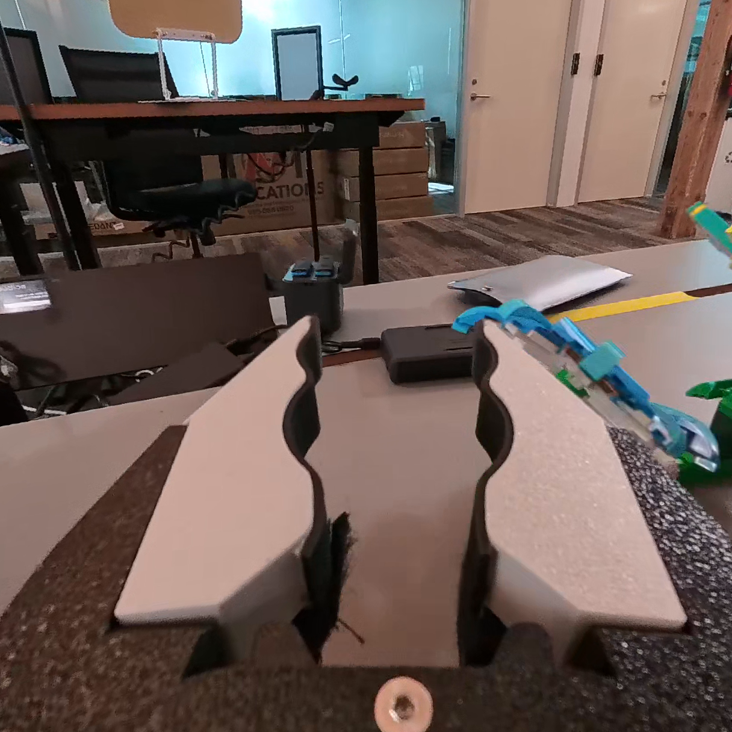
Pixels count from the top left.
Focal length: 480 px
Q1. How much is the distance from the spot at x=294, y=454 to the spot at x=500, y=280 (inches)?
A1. That's roughly 18.1 inches.

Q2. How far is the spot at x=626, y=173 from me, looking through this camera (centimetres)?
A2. It's about 455.4 centimetres away.

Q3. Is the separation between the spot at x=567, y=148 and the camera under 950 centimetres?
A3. Yes

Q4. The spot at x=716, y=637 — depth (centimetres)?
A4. I'd estimate 5.7 centimetres.

